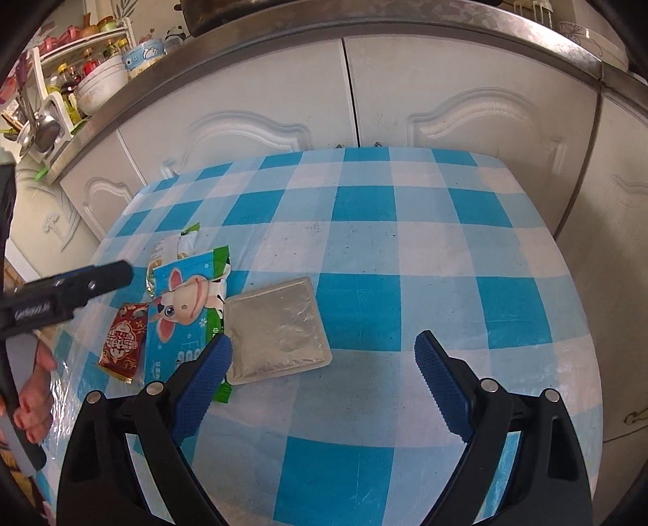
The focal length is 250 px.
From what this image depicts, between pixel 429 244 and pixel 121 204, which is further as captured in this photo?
pixel 121 204

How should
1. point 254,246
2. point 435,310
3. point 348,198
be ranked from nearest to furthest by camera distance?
point 435,310 < point 254,246 < point 348,198

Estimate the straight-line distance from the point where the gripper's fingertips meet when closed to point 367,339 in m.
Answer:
0.028

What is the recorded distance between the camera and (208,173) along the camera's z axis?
1.096 feet

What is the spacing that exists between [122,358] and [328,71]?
1.180 feet

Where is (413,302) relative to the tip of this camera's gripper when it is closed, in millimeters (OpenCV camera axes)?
(56, -14, 24)

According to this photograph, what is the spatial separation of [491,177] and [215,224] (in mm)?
315

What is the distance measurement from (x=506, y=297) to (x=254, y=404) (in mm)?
178

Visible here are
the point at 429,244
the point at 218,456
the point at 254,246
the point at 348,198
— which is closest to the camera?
the point at 218,456

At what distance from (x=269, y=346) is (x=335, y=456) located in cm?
7.3

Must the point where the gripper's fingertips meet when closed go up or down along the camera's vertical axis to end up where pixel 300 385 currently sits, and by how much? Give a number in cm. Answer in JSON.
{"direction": "down", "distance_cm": 3.0}

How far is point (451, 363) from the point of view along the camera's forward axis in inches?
3.18

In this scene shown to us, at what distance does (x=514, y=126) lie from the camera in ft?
0.755

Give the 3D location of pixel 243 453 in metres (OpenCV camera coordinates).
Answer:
(-0.046, 0.104, 0.106)

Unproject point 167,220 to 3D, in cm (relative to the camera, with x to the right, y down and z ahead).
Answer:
(-20.4, -6.2, 27.2)

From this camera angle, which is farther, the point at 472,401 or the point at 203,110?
the point at 203,110

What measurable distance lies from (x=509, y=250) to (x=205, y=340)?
0.235 m

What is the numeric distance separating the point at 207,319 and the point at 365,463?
0.129m

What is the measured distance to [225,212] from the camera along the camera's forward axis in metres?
0.252

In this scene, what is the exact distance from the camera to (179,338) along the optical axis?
0.472 feet

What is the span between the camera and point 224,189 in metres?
0.288

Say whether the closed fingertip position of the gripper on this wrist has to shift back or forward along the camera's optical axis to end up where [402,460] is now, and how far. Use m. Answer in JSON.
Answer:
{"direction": "back", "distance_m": 0.035}

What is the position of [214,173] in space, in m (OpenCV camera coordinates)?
(-0.168, -0.142, 0.331)

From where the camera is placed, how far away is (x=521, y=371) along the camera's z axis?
0.352 ft

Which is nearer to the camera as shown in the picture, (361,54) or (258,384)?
(258,384)

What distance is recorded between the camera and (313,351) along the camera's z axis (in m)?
0.133

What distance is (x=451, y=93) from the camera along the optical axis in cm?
22.5
